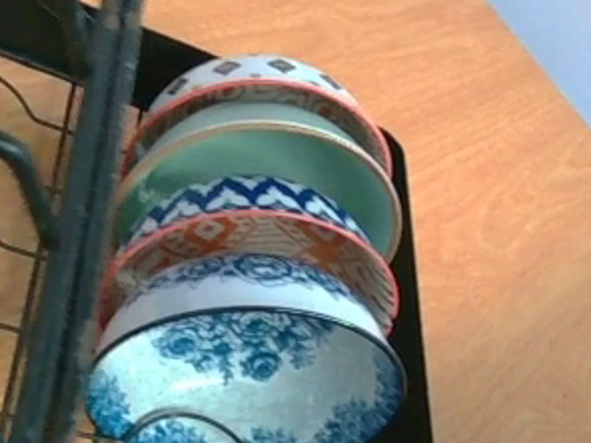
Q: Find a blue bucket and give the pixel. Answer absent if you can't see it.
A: absent
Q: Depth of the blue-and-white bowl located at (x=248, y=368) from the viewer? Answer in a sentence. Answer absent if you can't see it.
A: The distance from the camera to the blue-and-white bowl located at (x=248, y=368) is 340 mm.
